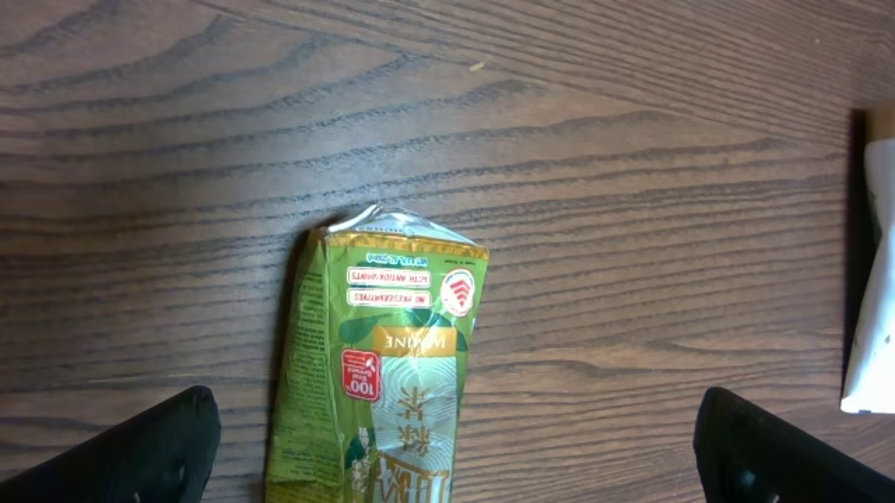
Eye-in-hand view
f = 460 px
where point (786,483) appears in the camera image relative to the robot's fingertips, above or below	below
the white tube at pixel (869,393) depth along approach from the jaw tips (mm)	185
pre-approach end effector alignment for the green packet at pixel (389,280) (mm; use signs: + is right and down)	(-17, -7)
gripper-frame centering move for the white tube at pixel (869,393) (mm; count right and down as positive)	(+313, +170)
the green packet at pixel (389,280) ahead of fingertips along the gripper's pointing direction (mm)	43
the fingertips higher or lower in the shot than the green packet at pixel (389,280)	lower
